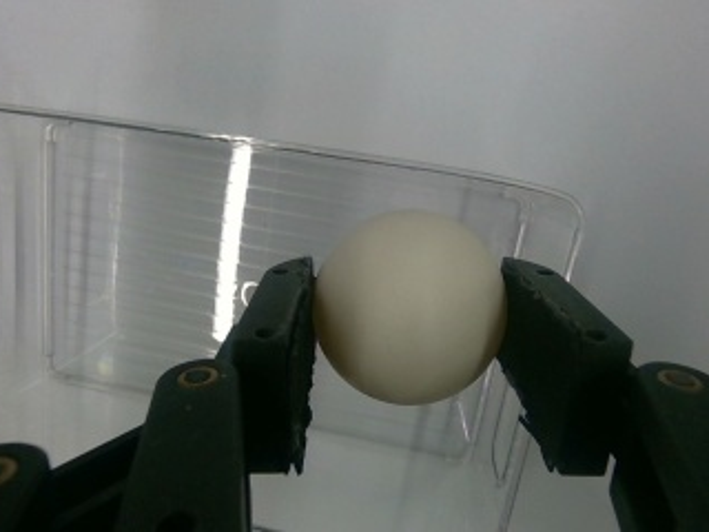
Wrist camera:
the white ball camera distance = 8.1 centimetres
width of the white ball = 3.4 centimetres
